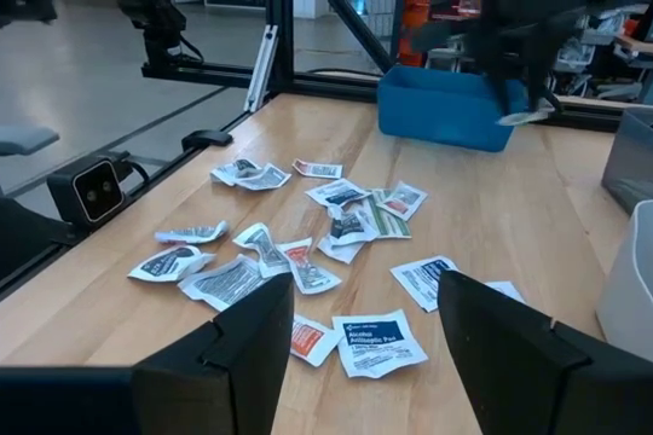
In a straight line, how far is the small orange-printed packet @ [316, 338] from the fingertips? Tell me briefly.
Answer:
The separation between the fingertips and the small orange-printed packet @ [316, 338] measures 152 mm.
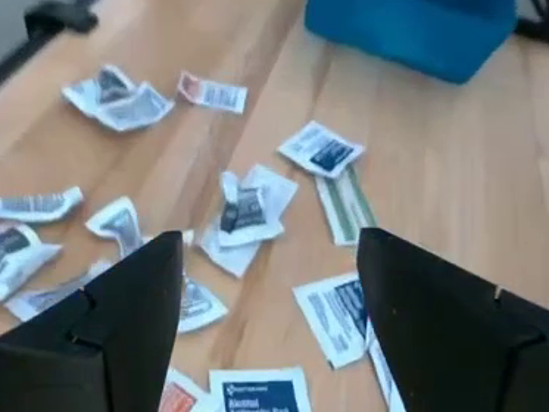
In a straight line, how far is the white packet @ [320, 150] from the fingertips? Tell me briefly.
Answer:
The separation between the fingertips and the white packet @ [320, 150] measures 260 mm.
